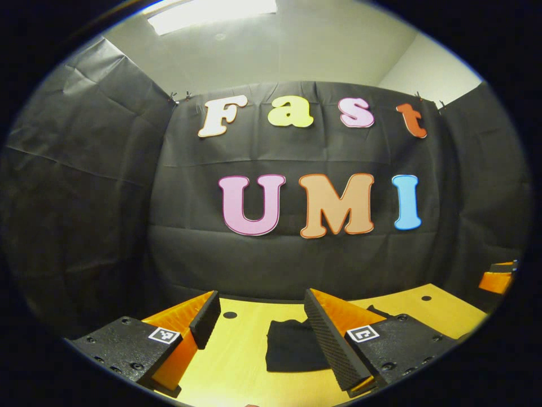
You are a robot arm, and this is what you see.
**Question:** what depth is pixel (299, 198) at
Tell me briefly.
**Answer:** 28.6 inches, roughly.

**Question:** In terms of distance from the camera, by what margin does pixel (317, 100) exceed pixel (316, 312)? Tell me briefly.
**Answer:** That's about 27.4 inches.

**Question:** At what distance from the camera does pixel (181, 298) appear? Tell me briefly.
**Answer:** Maybe 28.6 inches.

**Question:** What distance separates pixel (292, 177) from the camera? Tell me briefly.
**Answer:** 29.4 inches.

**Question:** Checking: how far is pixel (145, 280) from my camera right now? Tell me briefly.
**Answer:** Somewhere near 26.8 inches.

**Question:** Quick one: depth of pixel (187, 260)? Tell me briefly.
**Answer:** The camera is 29.3 inches from pixel (187, 260).

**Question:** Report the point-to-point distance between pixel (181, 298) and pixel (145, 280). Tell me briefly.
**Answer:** 8.7 inches or so.

